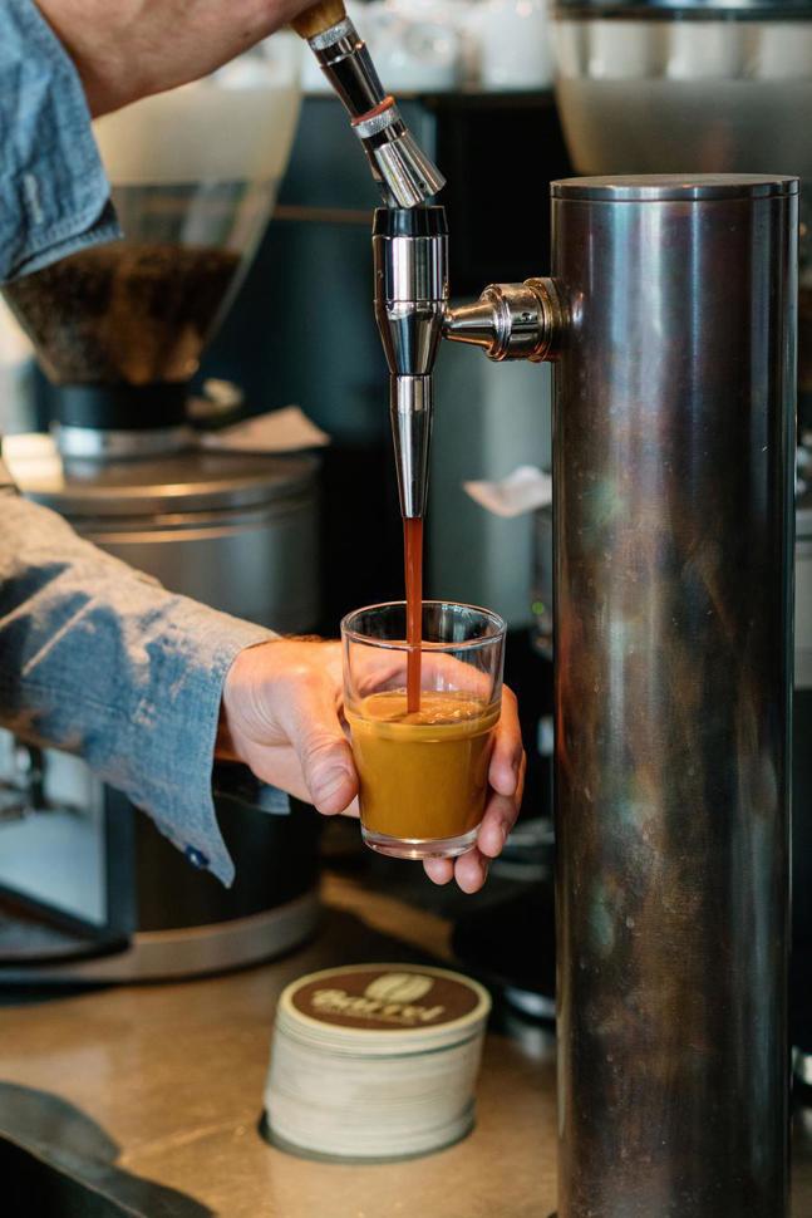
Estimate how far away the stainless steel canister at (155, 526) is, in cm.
159.8
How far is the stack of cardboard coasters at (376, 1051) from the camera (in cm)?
136.2
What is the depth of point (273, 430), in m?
1.756
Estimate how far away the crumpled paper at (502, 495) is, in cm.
156.5
